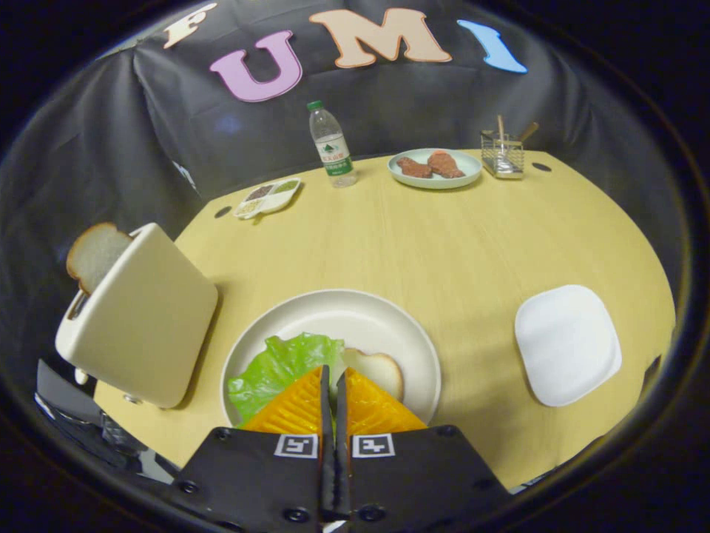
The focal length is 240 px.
camera distance difference the spot at pixel (272, 211) vs the spot at pixel (183, 336) (m): 0.268
the spot at pixel (381, 370)/the spot at pixel (398, 277) farther from lens: spot at pixel (398, 277)
the spot at pixel (316, 267) camera distance (m): 0.332
distance from camera to the spot at pixel (546, 297) (m): 0.213
range to the spot at pixel (396, 222) (m): 0.377
range the spot at pixel (381, 370) to the spot at pixel (398, 277) (m): 0.140
3D distance between the spot at pixel (396, 222) and the spot at pixel (272, 211) (m): 0.272
